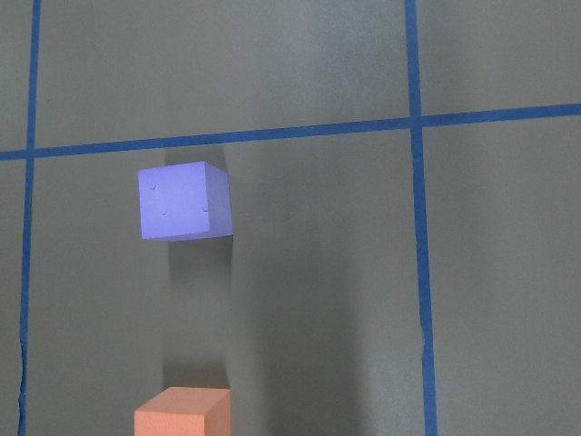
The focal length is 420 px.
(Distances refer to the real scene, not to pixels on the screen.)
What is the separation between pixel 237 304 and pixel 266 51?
0.814 ft

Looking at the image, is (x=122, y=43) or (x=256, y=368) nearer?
(x=256, y=368)

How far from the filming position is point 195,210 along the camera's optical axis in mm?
347

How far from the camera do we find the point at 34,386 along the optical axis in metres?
0.43

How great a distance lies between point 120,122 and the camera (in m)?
0.43

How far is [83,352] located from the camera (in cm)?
42.2

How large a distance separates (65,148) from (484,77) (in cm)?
42.1

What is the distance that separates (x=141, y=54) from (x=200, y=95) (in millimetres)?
82

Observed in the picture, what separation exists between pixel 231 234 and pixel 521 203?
0.26 m

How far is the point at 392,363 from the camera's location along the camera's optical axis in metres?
0.37

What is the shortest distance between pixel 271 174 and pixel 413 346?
0.20 m

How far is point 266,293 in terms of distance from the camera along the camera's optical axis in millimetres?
393

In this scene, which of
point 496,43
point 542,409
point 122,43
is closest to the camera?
point 542,409

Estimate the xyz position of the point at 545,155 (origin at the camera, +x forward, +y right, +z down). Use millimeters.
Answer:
(359, 219, -52)

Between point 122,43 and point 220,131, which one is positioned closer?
point 220,131

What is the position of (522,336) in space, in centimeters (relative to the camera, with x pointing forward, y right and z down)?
(35.2, 19.5, 10.1)

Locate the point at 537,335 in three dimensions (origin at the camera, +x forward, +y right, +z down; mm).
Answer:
(350, 207, 100)

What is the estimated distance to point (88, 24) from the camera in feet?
1.48

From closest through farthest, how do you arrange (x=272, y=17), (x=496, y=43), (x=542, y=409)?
(x=542, y=409)
(x=496, y=43)
(x=272, y=17)

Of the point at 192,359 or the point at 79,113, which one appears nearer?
the point at 192,359

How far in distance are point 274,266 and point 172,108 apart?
0.19m

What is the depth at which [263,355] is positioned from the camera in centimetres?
38.9

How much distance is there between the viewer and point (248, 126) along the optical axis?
41.0 cm
